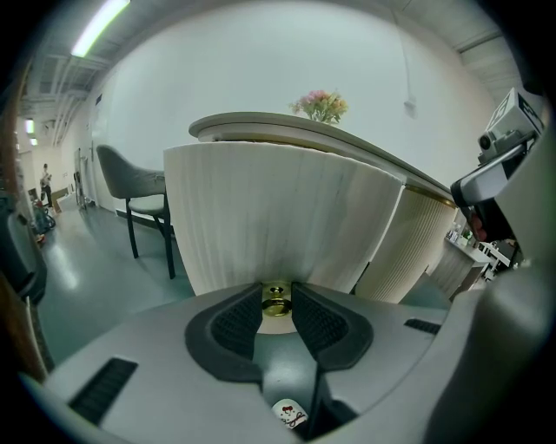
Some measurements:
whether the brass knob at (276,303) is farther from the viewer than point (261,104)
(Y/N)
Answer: N
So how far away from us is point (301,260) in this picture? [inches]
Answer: Approximately 4.1 in
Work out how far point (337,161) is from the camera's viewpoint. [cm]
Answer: Approximately 7.8 cm
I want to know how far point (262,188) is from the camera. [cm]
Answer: Approximately 8.6 cm
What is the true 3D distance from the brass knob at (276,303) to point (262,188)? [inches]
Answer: Approximately 3.7 in
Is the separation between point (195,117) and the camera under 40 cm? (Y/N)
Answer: N
